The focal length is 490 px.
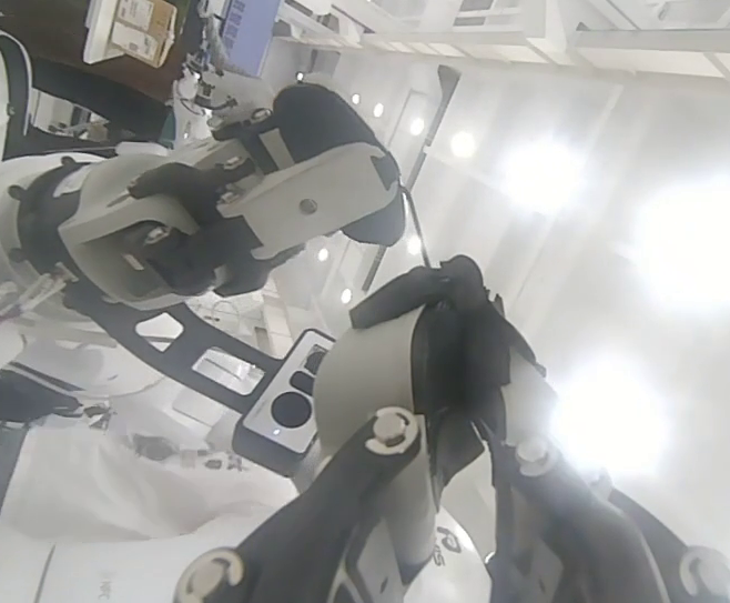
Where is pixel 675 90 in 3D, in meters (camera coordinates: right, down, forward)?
(2.726, -1.842, 3.901)

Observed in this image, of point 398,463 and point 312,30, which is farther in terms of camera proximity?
point 312,30

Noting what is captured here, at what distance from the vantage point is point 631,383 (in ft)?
11.93

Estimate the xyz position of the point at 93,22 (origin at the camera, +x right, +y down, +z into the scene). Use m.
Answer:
(-0.832, -0.900, 1.907)

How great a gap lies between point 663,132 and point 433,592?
182.45 inches

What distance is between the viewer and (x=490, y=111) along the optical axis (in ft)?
18.85

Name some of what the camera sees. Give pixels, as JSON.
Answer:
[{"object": "thin strand", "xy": [421, 237]}]

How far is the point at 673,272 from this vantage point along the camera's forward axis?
3537mm

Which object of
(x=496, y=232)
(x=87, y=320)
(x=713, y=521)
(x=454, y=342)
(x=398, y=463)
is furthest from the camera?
(x=496, y=232)

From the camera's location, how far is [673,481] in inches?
124.07

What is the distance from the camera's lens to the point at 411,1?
6.59m

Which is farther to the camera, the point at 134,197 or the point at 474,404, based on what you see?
the point at 134,197

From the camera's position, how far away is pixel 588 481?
0.264 feet

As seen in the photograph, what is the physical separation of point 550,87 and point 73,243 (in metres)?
5.75

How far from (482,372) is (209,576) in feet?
0.22

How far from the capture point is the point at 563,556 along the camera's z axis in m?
0.07

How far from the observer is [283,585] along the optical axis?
0.07m

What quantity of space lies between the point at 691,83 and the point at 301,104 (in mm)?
4912
